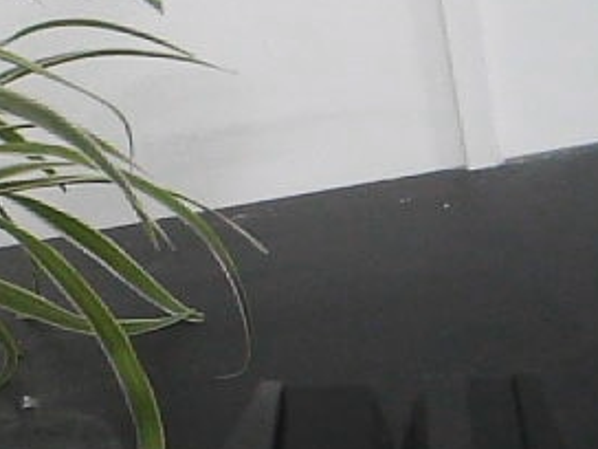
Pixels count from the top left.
Q1. Compute the depth of the spot at pixel 350,31 in camera coordinates.
A1. 31.5 in

Q2. Tell me if the spot at pixel 58,434 is beyond 10 in from the camera. (yes/no)
A2. yes

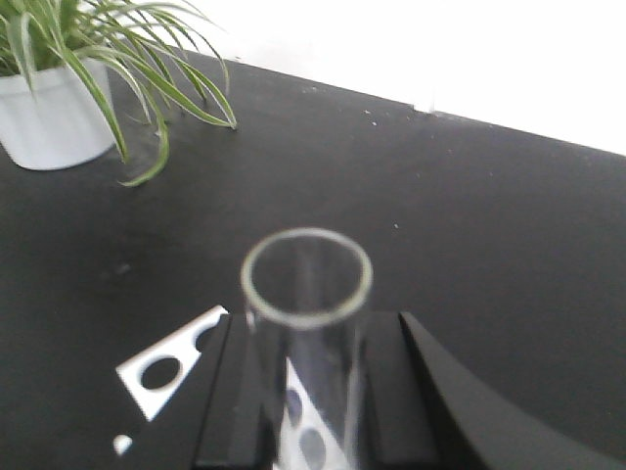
Q3. Compute the depth of the spot at pixel 27,226 in camera coordinates.
A3. 20.9 in

Q4. Tell me if the spot at pixel 589,425 is beyond 20 in from the camera. (yes/no)
A4. no

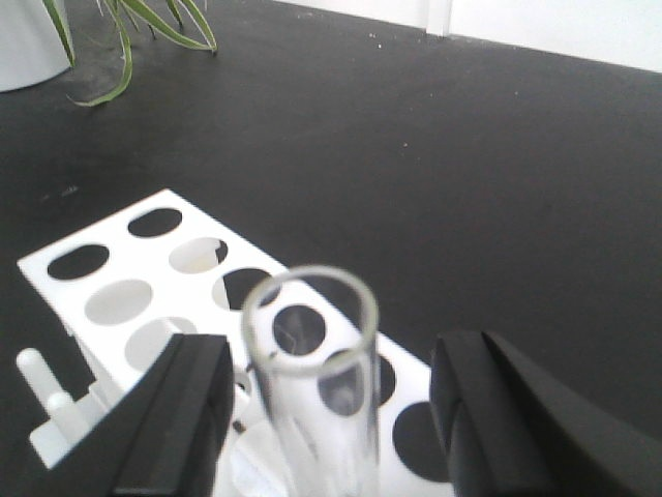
Q5. Compute the depth of the spot at pixel 421,199 in camera coordinates.
A5. 15.2 in

Q6. Tell me if the spot at pixel 325,443 is beyond 2 in from the camera. (yes/no)
A6. yes

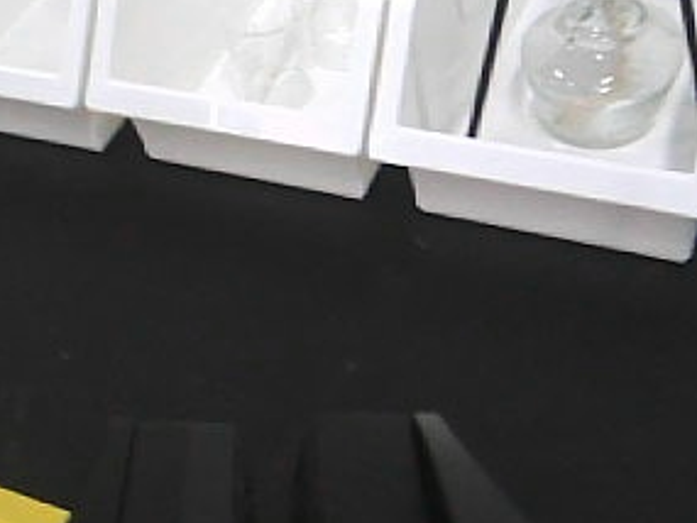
Q7. Compute the depth of the spot at pixel 617,507 in camera coordinates.
A7. 18.9 in

Q8. Tell me if the spot at pixel 187,309 is beyond 9 in from the camera. (yes/no)
A8. yes

